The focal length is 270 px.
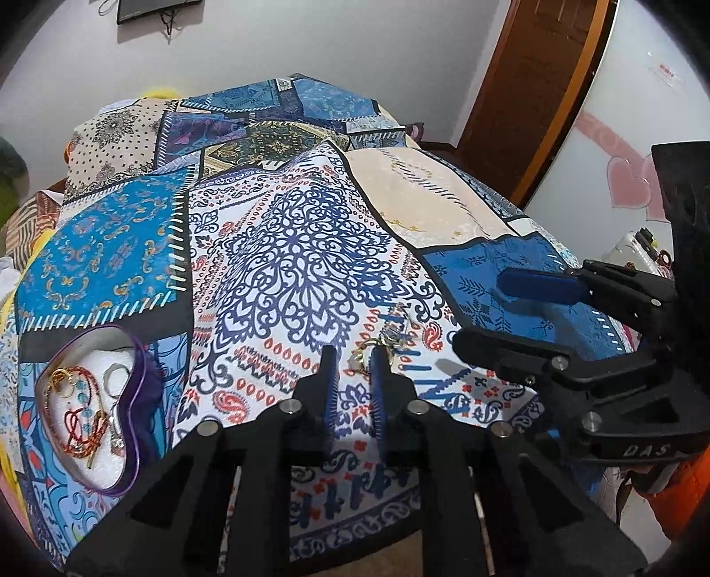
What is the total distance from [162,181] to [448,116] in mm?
2155

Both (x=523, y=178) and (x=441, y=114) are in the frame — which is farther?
(x=441, y=114)

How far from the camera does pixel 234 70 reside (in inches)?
35.84

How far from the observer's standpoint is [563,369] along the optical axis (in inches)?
2.67

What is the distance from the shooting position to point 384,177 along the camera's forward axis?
283mm

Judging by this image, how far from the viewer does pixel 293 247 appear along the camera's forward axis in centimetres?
15.6

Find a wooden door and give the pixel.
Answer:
(533, 89)

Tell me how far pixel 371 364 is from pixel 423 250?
4.05 inches

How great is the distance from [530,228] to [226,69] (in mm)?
1412

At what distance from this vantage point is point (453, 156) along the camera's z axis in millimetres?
2006

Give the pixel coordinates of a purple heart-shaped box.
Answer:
[96,404]

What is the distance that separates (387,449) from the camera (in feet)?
0.219

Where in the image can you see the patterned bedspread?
[293, 249]

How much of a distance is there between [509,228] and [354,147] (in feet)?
0.923

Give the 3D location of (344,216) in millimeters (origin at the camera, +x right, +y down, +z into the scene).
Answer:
(-8, -51, 193)

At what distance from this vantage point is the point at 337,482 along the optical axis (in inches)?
3.36

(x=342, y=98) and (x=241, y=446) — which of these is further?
(x=342, y=98)

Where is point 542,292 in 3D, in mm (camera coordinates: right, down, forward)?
(112, 4, 136)

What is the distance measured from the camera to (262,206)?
0.674ft

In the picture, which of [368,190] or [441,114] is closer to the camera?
[368,190]
